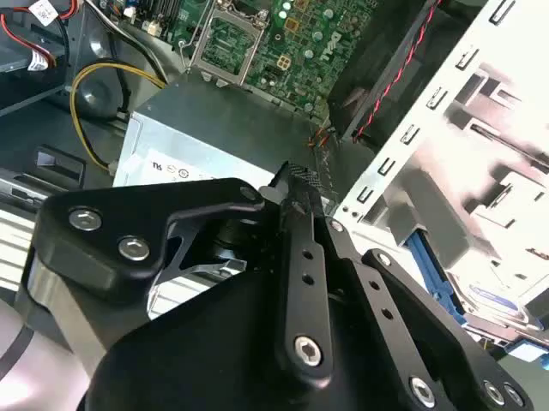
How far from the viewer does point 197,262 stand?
0.105 m

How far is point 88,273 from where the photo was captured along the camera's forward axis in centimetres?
6.9

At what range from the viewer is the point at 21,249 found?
1.511 ft

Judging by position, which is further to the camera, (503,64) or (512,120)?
(512,120)

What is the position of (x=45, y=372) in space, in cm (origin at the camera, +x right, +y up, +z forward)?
(-26.2, -19.5, 38.7)

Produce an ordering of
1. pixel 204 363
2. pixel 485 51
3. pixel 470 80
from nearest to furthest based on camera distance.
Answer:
1. pixel 204 363
2. pixel 485 51
3. pixel 470 80

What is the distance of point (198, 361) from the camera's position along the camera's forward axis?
62mm

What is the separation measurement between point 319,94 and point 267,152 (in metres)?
0.123

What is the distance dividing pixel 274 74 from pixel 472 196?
267 mm

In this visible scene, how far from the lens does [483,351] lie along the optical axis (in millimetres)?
93

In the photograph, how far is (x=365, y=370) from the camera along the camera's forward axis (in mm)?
76

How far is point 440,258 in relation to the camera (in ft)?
0.939

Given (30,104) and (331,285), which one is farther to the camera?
(30,104)

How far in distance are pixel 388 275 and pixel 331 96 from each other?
189mm

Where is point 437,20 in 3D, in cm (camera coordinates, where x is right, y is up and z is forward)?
(8.4, 9.3, 17.2)

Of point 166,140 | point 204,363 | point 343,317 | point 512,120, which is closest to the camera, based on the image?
point 204,363

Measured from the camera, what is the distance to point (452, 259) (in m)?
0.270

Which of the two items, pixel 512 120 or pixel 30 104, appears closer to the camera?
pixel 30 104

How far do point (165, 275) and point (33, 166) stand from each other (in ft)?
0.622

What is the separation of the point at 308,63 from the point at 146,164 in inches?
7.16

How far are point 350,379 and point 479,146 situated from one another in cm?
36.9

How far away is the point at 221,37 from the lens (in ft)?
1.001

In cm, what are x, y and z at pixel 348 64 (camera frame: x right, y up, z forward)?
(5.8, 10.6, 25.9)
